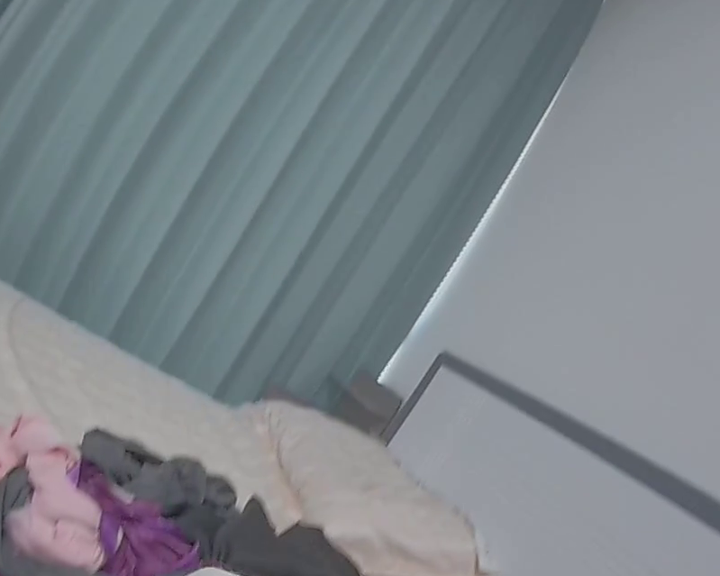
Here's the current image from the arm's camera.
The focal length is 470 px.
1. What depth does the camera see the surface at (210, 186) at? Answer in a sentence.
The estimated depth of the surface at (210, 186) from the camera is 4.8 ft.
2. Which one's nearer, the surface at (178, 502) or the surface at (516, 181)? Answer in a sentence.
Checking the surface at (178, 502) against the surface at (516, 181), the one with less depth is the surface at (178, 502).
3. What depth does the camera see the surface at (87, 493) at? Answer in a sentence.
The surface at (87, 493) has a depth from the camera of 1.2 ft.
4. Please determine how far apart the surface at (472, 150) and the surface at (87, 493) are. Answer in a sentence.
The surface at (472, 150) and the surface at (87, 493) are 5.6 ft apart.
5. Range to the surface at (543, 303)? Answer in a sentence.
The depth of the surface at (543, 303) is 4.1 ft.
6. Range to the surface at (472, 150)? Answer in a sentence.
The estimated depth of the surface at (472, 150) from the camera is 5.8 ft.
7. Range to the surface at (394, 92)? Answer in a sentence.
The camera is separated from the surface at (394, 92) by 5.3 ft.
